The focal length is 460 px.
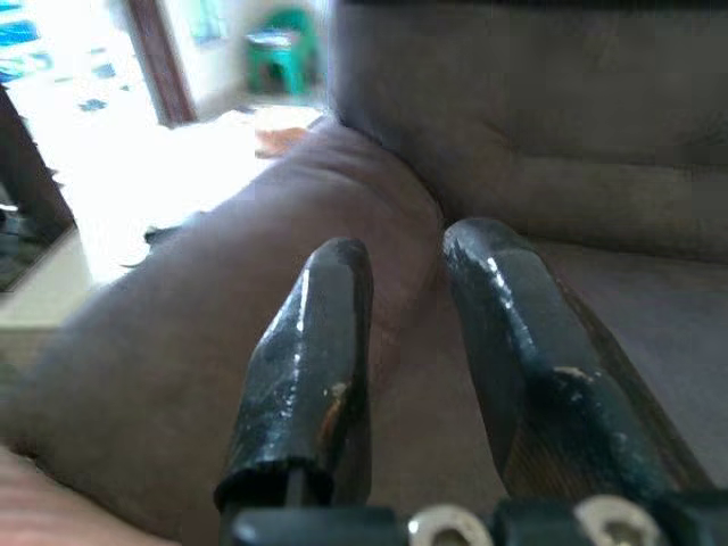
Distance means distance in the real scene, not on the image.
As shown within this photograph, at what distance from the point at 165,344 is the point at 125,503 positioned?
11.5 cm

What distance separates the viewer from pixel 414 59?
0.646m

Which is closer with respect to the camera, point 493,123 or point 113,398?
point 113,398

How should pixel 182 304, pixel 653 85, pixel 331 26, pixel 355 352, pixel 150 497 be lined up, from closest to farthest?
pixel 355 352, pixel 150 497, pixel 182 304, pixel 653 85, pixel 331 26

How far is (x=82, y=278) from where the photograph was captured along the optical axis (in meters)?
0.850

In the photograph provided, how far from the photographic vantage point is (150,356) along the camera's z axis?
354mm

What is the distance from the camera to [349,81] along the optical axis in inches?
27.49

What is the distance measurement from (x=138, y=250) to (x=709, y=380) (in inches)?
36.29

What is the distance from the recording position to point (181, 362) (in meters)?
0.354

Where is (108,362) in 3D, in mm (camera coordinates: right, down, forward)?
(-196, 75, 351)

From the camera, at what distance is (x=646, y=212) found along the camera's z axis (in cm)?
61.6

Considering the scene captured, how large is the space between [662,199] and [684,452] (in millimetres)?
665

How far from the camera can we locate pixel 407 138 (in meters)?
0.678

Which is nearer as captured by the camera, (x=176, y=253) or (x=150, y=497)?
(x=150, y=497)

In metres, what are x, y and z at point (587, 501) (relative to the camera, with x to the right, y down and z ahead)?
(0.030, 0.031, 0.060)

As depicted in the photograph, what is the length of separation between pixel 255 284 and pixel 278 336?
0.369 meters

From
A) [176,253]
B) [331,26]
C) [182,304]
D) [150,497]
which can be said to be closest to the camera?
[150,497]

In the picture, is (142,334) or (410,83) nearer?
(142,334)

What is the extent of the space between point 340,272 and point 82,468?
35.3 centimetres

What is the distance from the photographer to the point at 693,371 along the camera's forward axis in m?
0.439

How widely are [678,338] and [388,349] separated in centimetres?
30.7

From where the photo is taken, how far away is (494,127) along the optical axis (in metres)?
0.638

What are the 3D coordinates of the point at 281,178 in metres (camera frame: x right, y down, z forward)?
(-0.104, -0.114, 0.593)
